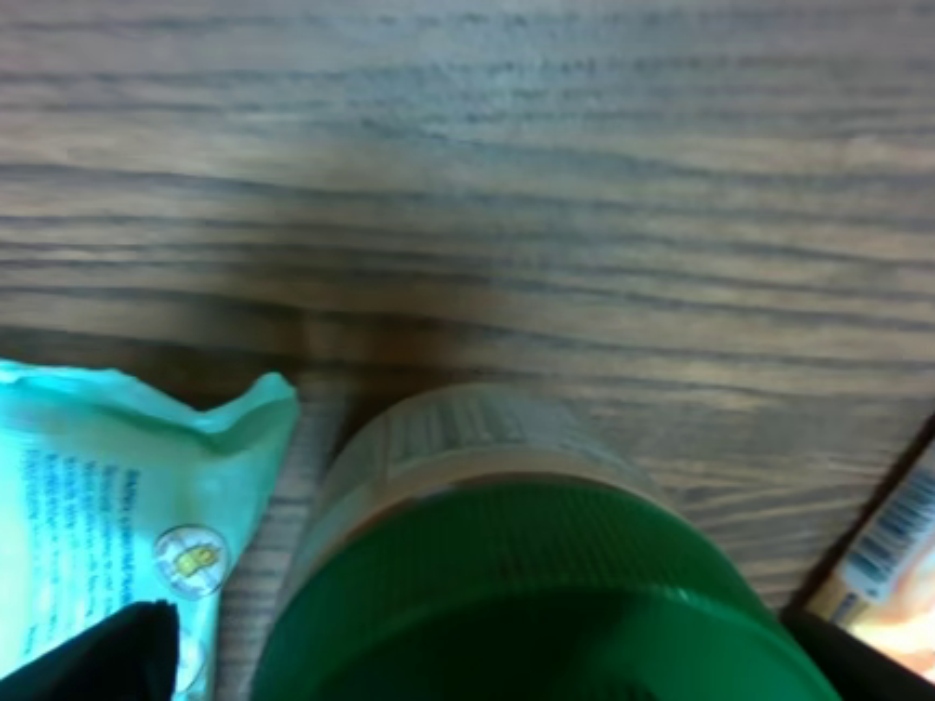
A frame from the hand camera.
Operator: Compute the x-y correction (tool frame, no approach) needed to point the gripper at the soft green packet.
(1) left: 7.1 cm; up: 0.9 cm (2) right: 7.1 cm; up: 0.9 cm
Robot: (1)
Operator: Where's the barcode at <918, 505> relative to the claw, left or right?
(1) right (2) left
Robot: (1)
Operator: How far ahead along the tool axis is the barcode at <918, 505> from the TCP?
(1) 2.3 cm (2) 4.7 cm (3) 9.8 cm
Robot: (2)
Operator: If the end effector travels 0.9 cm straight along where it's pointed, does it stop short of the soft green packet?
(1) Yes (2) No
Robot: (1)
